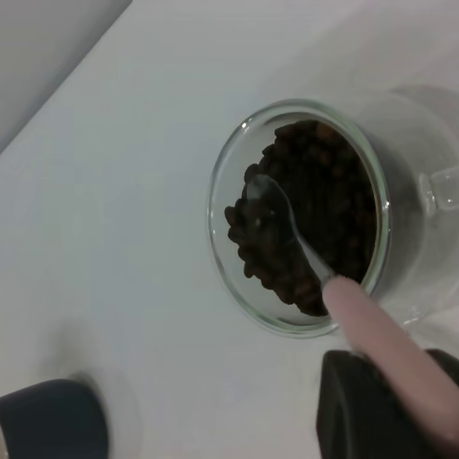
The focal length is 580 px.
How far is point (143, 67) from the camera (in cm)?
41.7
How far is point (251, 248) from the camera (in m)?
0.239
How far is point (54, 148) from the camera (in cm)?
53.5
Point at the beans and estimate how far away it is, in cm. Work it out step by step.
Position in the image: (325, 210)
Opposite edges: (262, 285), (355, 151)
Size in the image = √((355 − 262)² + (285 − 151)²) = 163 px
True size ≈ 6.5 cm
Depth = focal length × true size ÷ size in the image = 580 × 6.5 ÷ 163 = 23.1 cm
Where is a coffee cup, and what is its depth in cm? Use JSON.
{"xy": [409, 152], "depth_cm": 26.0}
